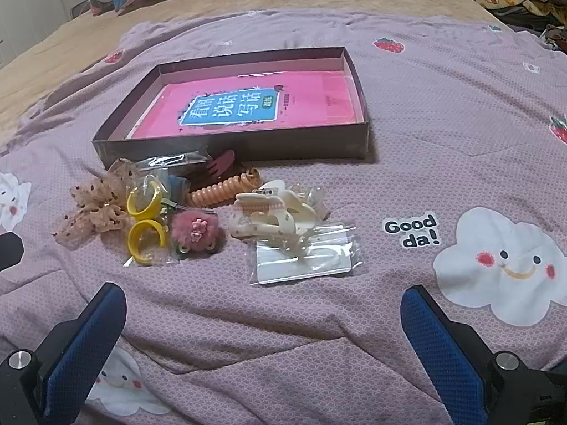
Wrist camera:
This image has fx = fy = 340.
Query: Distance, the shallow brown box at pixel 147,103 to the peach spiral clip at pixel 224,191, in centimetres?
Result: 25.5 centimetres.
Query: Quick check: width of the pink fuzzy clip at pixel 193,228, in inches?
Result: 1.6 inches.
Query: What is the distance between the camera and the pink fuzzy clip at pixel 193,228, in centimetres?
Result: 26.1 centimetres.
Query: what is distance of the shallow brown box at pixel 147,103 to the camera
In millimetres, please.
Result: 477 millimetres.
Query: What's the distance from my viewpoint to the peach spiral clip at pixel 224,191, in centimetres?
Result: 30.9 centimetres.
